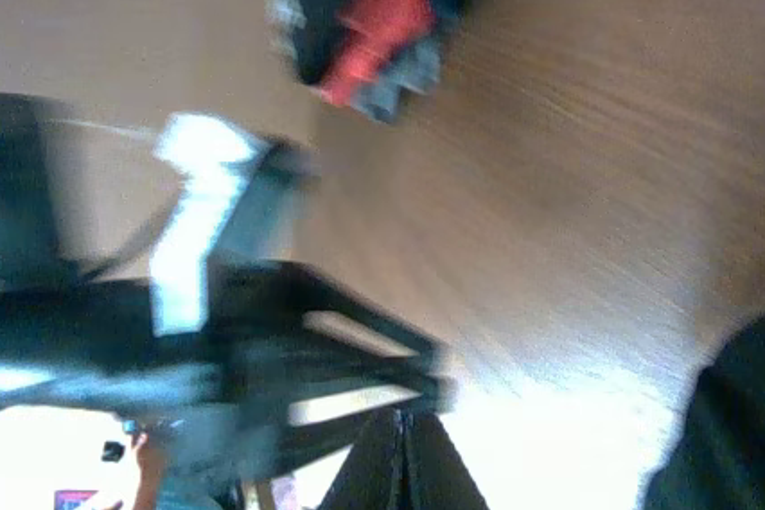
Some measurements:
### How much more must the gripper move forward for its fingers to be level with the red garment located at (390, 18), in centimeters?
40.3 centimeters.

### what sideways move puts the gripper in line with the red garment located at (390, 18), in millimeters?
Left 12 millimeters.

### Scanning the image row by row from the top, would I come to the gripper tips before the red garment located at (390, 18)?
No.

